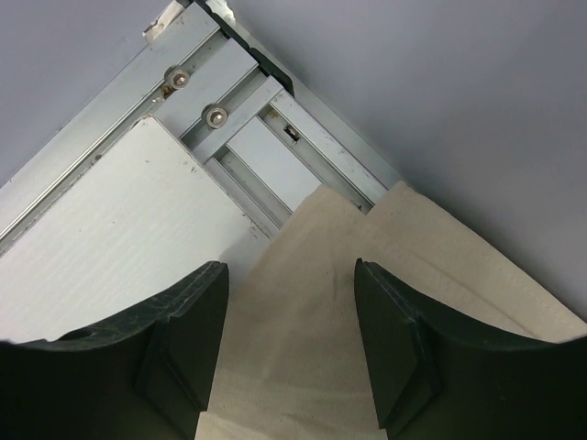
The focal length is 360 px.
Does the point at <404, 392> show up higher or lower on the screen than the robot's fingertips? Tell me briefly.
The point at <404, 392> is lower in the picture.
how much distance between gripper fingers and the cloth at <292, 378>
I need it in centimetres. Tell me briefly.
Distance from the fingertips to the cloth at <292, 378>: 4.6 cm.
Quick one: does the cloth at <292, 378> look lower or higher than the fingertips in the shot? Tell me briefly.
The cloth at <292, 378> is lower in the shot.
